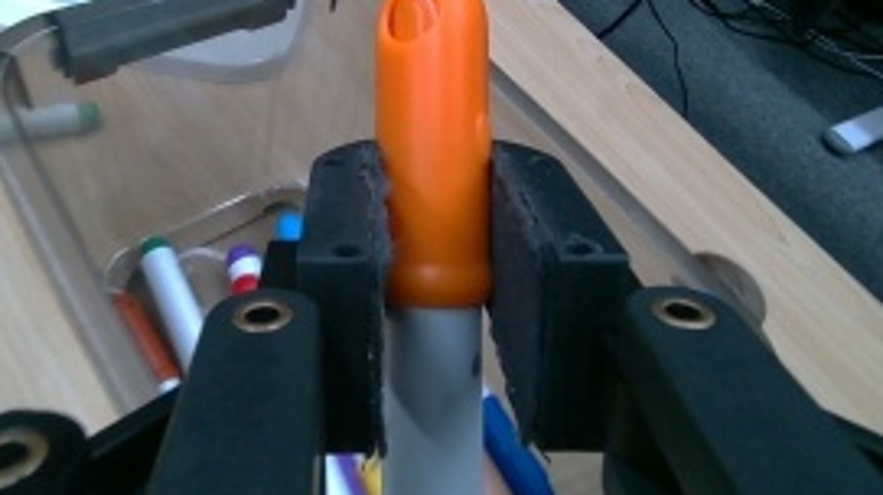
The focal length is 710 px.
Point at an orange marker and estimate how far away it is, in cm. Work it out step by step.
Location: (434, 30)
Edges: (376, 136), (490, 136)
Size in pixels = 490 - 376 = 114 px
Actual size ~ 1.8 cm
Depth = focal length * actual size / size in pixels = 710 * 1.8 / 114 = 11.2 cm
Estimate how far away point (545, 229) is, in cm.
8.0
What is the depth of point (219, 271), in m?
0.331
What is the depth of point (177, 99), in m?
0.295
